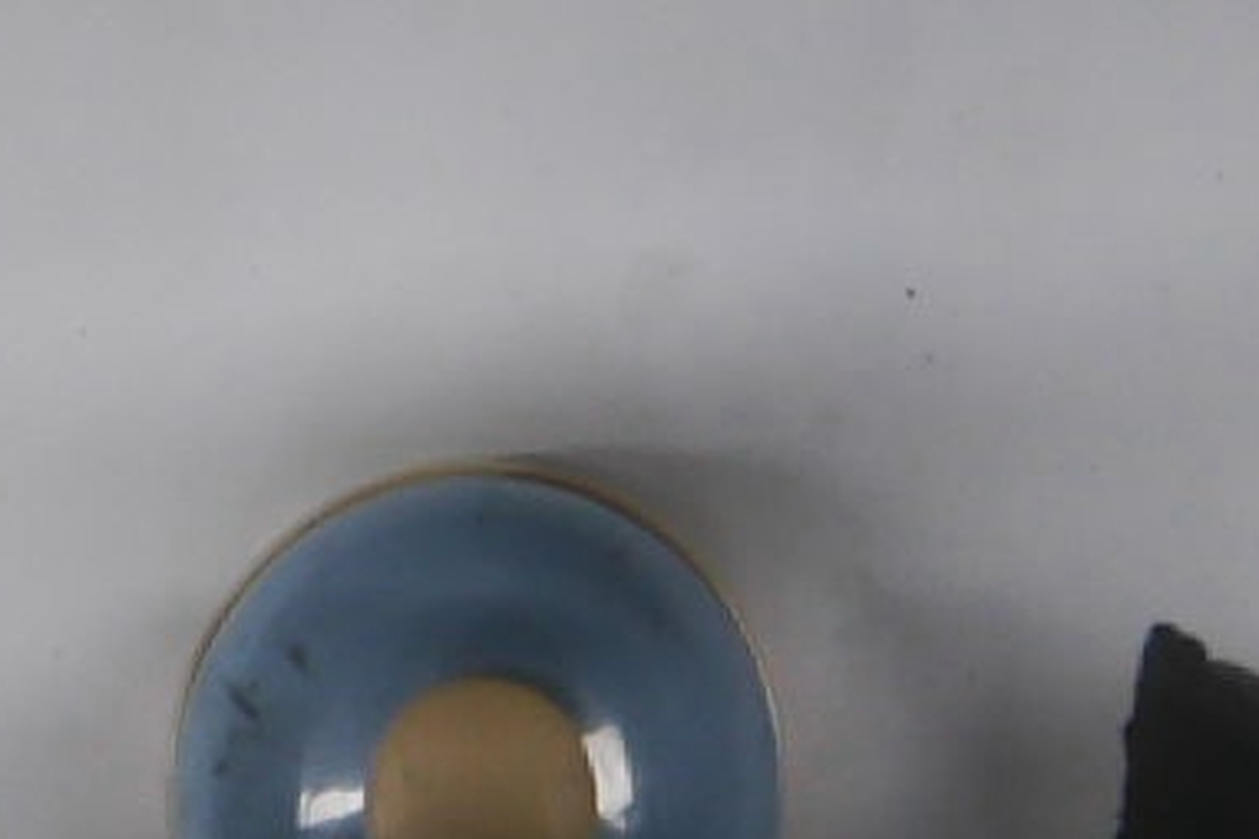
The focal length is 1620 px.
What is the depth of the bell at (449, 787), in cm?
15.1
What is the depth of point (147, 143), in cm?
19.0
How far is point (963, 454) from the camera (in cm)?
18.7
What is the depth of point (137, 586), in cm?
18.2
